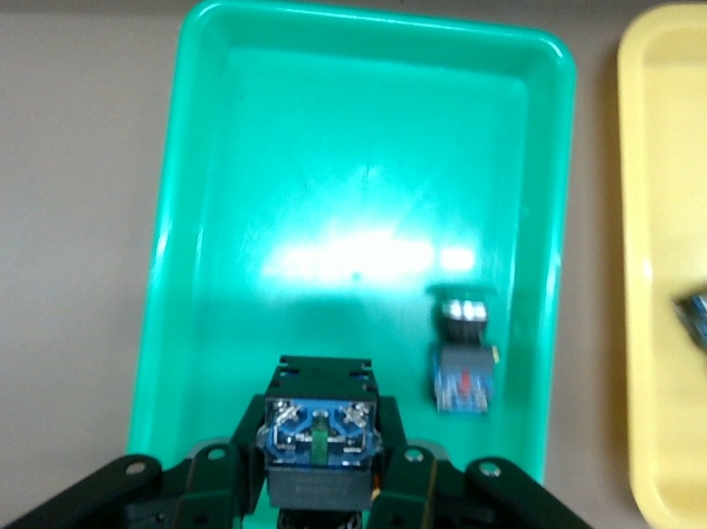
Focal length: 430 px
what is distance of the spot at pixel (480, 355) to the camera
Answer: 25.7 cm
Depth of the spot at pixel (330, 342) from the viewer?
Answer: 28.4 cm
Please tell me whether the spot at pixel (497, 497) or the spot at pixel (376, 438) is farther from the camera.
Answer: The spot at pixel (376, 438)
What's the straight distance from the spot at pixel (480, 355) over to the spot at pixel (330, 342)?
Answer: 9.5 cm
Which is more close to camera, the spot at pixel (305, 454) or the spot at pixel (94, 441)?
Answer: The spot at pixel (305, 454)
Depth reading at the spot at pixel (308, 227)?
Answer: 28.7 cm
How distant is the spot at pixel (94, 441) from the spot at pixel (376, 438)?
Answer: 23.9 cm
Q: distance between the spot at pixel (308, 227) and the spot at pixel (497, 497)?
Answer: 21.4 cm
